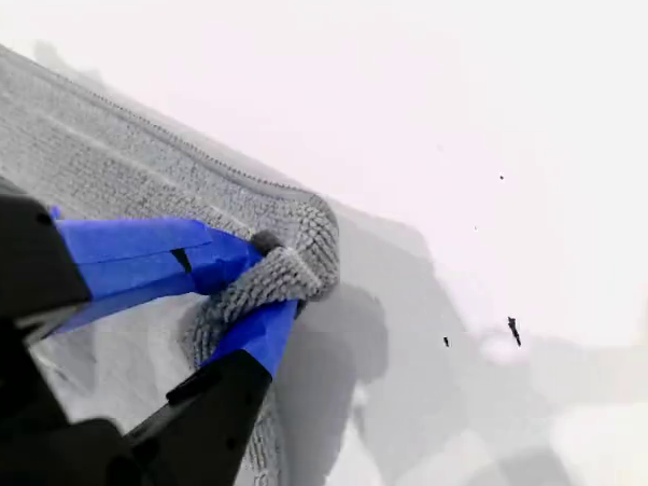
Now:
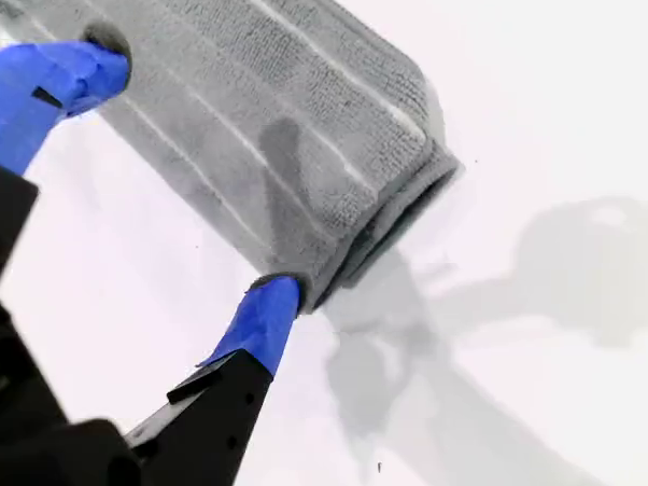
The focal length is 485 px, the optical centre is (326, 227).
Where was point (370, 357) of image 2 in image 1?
out of view
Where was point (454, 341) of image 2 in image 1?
out of view
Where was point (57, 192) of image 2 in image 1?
out of view
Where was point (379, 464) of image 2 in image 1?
out of view
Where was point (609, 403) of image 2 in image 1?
out of view
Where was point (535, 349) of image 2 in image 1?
out of view
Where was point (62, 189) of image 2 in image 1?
out of view
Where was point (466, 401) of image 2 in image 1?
out of view
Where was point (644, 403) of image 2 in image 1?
out of view
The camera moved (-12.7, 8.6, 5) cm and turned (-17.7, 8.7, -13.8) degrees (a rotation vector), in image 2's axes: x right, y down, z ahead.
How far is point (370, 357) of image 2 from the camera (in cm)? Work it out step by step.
In image 1: out of view, so can't triangulate
Depth ≈ 20.5 cm
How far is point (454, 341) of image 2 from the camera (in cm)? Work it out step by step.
In image 1: out of view, so can't triangulate
Depth ≈ 18.7 cm
